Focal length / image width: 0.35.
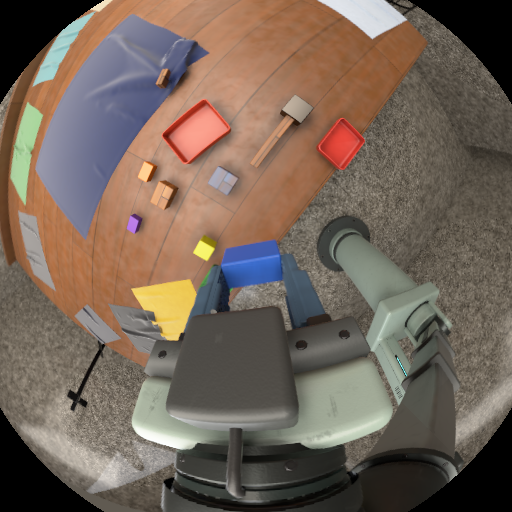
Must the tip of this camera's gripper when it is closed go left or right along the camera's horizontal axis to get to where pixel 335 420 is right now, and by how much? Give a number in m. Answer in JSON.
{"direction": "right", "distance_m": 0.025}

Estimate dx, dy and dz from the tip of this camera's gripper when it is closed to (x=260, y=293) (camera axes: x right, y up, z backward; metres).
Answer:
(0.041, -0.311, -1.376)

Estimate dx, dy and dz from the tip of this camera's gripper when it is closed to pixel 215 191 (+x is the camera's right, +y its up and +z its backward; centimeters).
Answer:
(-10.2, 18.0, -27.3)

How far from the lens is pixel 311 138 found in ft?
1.208

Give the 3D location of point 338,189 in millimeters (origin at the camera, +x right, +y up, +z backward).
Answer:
(589, 475, -1128)

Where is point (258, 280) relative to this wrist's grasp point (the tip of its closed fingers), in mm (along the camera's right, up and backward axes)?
(4, -6, 6)

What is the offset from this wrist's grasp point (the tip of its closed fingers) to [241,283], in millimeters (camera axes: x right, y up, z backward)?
(-11, -9, 5)

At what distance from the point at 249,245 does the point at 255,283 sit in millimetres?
37

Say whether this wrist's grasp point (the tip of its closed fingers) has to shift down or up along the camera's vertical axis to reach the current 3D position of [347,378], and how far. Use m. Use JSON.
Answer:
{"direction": "down", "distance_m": 0.025}

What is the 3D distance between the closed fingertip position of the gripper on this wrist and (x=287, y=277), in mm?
45

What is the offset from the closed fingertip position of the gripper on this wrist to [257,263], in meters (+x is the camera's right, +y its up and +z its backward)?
(0.003, 0.009, 0.014)

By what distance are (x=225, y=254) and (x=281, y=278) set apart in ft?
0.177

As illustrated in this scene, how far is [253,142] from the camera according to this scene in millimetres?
375

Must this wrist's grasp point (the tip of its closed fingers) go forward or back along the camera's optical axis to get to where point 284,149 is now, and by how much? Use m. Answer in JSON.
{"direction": "forward", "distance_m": 0.226}

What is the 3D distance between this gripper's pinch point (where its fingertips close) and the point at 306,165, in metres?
0.369

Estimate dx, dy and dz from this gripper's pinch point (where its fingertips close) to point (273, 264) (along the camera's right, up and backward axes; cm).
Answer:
(1.6, 0.8, 1.3)

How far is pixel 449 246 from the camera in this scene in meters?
1.035

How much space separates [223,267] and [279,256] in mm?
46

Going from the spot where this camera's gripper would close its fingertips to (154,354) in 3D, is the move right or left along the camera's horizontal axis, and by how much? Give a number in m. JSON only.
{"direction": "left", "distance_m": 0.045}

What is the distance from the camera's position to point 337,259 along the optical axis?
120.4cm
